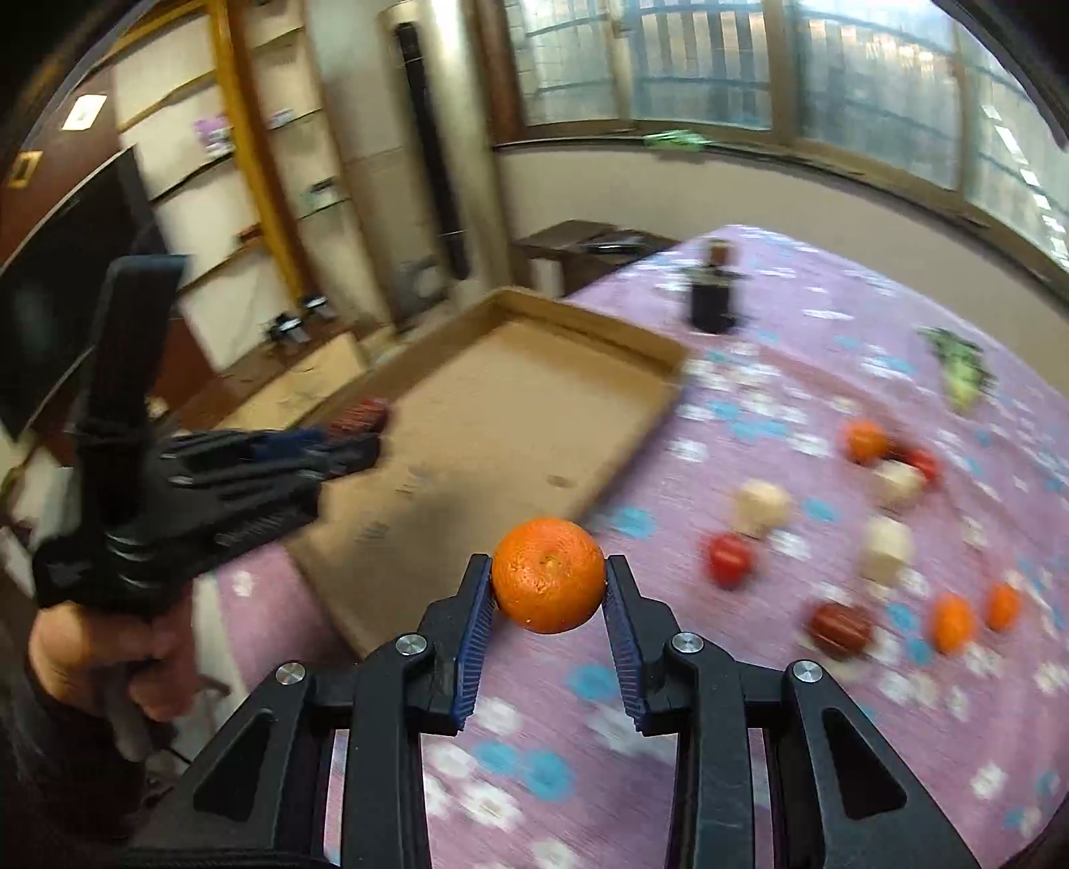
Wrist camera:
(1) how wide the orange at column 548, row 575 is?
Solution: 3.0 centimeters
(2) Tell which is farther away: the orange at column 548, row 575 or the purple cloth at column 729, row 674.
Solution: the orange
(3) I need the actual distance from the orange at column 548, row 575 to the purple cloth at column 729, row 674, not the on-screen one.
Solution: 5.2 centimeters
